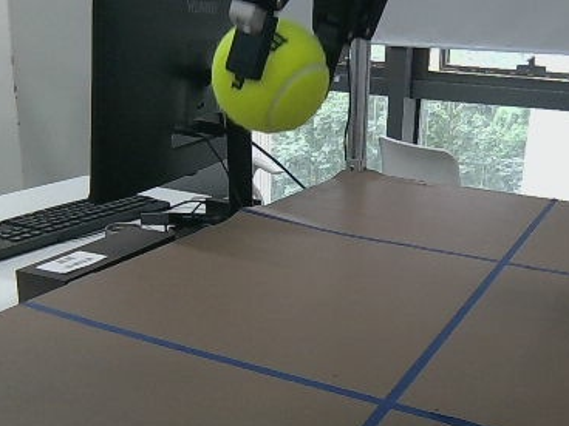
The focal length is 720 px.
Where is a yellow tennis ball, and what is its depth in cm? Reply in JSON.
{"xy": [279, 102], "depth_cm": 43.8}
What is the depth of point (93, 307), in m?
0.72
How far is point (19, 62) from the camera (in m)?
2.08
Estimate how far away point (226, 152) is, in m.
1.27
